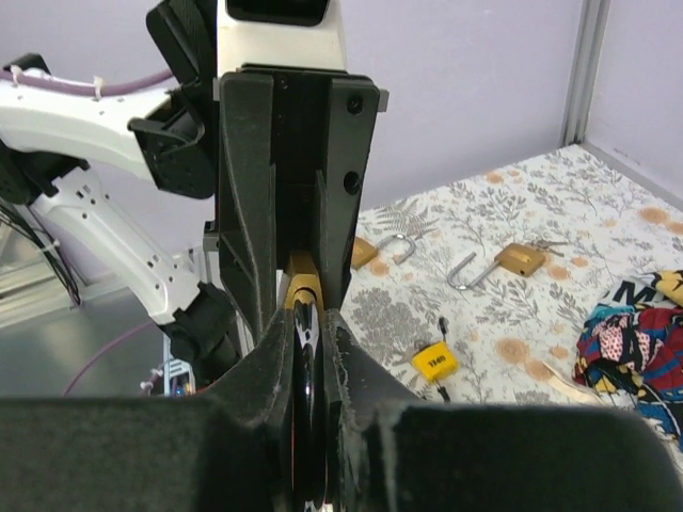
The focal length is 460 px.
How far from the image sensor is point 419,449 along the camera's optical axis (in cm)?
3.2

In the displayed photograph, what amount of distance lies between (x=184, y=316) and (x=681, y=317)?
21.18 inches

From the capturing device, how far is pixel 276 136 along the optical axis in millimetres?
205

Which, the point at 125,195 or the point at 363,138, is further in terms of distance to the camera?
the point at 125,195

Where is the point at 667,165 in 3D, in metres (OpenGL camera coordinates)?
(0.535, 0.148, -0.787)

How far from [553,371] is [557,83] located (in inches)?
22.95

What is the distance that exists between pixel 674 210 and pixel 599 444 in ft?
2.878

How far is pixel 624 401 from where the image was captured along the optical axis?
1.718ft

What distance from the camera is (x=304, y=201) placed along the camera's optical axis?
0.722 feet

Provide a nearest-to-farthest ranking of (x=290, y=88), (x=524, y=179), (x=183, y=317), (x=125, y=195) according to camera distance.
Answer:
(x=290, y=88), (x=183, y=317), (x=125, y=195), (x=524, y=179)

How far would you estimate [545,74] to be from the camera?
87.1cm

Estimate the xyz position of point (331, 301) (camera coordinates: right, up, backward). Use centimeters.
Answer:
(-0.4, -1.8, -18.6)

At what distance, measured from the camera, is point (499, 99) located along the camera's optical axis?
87.7 cm

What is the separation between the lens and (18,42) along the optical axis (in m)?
0.601

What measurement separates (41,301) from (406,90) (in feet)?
2.545

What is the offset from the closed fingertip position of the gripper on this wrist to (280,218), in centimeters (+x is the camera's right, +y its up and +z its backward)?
(-2.0, 3.8, -7.2)

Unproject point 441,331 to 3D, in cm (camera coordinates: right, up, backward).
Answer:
(13.6, -10.4, -64.5)

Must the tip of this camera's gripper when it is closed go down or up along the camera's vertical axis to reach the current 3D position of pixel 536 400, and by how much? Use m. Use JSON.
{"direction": "down", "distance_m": 0.150}

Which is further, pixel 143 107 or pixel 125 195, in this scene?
pixel 125 195

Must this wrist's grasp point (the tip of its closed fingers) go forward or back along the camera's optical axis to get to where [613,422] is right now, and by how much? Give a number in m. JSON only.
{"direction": "back", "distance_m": 0.114}

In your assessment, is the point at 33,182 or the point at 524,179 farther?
the point at 524,179

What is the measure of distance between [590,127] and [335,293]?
924mm

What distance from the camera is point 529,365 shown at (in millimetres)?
586

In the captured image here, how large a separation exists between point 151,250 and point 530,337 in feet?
1.610

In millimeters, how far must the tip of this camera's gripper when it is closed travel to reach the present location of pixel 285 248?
82

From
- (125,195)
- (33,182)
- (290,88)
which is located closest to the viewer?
(290,88)

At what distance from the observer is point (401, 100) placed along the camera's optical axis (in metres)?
0.822
